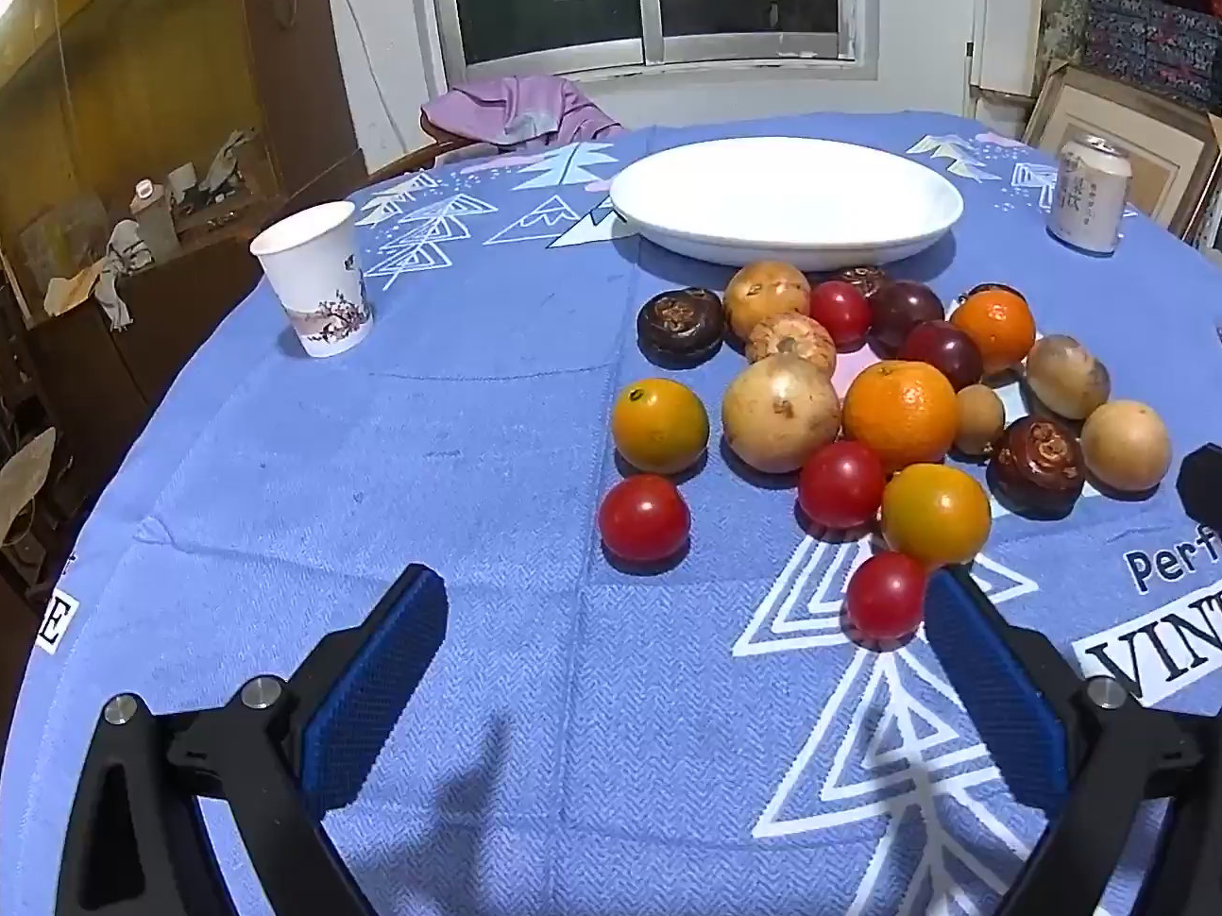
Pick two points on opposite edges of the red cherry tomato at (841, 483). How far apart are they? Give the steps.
Physical size ≈ 3.1 cm
Endpoints: (841, 441), (841, 528)
Apparent size = 528 - 441 = 87 px
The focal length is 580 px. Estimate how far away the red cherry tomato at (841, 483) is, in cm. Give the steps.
Depth = focal length * physical size / apparent size = 580 * 3.1 / 87 = 20.7 cm
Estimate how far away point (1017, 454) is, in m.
0.200
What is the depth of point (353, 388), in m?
0.293
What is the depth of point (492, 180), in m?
0.550
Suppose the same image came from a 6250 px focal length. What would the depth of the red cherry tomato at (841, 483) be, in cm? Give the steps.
Depth = focal length * physical size / apparent size = 6250 * 3.1 / 87 = 222.7 cm
